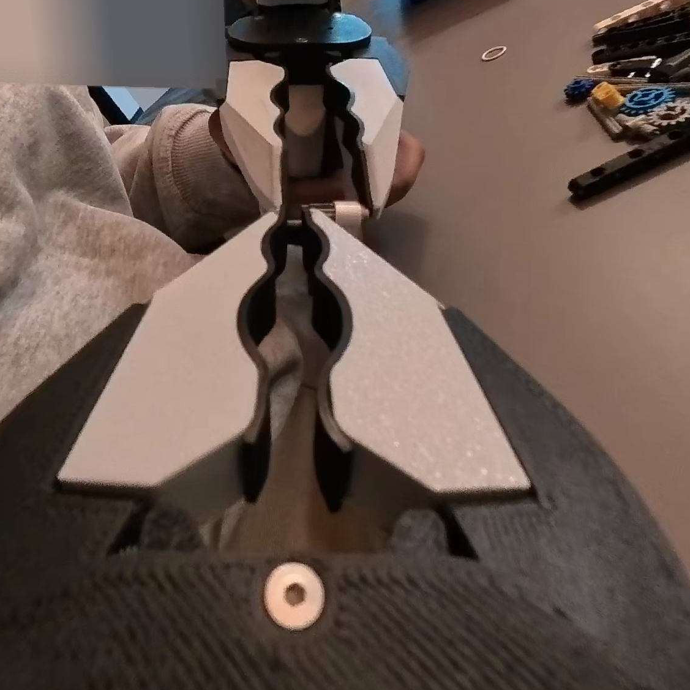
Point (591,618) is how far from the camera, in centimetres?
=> About 6.1 cm from the camera.
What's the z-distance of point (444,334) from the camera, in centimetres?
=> Approximately 9.2 cm.
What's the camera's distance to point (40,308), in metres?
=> 0.199 m, roughly.
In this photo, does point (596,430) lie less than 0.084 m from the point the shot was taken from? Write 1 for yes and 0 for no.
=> 0
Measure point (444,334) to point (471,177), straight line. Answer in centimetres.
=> Straight line: 19.8 cm.
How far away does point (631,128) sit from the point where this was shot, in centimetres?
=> It's 22.0 cm away.
